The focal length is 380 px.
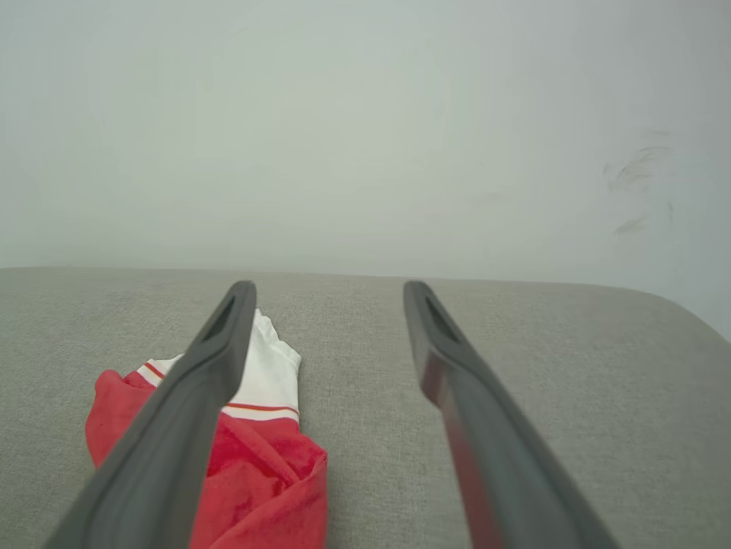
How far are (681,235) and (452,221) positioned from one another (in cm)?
35.4

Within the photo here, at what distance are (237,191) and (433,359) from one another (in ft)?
1.975

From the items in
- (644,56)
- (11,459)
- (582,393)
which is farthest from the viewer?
(644,56)

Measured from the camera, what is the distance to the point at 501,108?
1.772 ft

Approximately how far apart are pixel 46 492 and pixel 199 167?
1.649 ft

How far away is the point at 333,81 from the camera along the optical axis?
0.530m

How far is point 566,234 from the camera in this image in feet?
2.034

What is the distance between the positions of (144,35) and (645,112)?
2.391 feet

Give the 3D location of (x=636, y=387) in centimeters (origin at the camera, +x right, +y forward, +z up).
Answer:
(23.1, 33.4, -9.7)

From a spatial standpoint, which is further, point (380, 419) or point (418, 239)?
point (418, 239)

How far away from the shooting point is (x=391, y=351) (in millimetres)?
355

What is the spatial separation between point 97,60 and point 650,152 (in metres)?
0.847

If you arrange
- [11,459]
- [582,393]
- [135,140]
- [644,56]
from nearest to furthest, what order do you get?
[11,459], [582,393], [644,56], [135,140]

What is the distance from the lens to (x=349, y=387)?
0.313 m

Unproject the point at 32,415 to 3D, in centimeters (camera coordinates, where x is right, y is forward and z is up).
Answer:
(-27.8, 27.3, -11.9)

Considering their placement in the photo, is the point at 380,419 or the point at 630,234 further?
the point at 630,234

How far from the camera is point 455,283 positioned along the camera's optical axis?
496 millimetres

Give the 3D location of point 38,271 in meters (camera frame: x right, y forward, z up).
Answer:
(-0.524, 0.530, 0.005)

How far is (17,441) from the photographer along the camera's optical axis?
25.3 cm

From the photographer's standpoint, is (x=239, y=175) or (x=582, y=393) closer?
(x=582, y=393)

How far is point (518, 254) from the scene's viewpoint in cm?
64.0

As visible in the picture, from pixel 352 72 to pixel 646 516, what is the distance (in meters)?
0.558

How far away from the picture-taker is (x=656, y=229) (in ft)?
1.999
